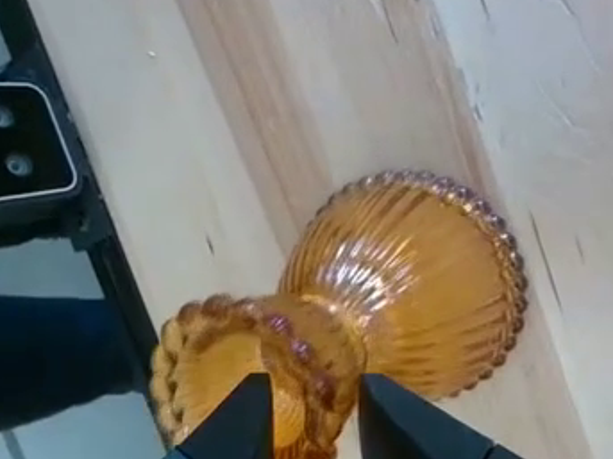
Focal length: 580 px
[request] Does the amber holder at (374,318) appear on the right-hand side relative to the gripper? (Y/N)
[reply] Y.
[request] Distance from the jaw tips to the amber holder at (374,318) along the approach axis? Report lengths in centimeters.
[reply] 3.0cm.
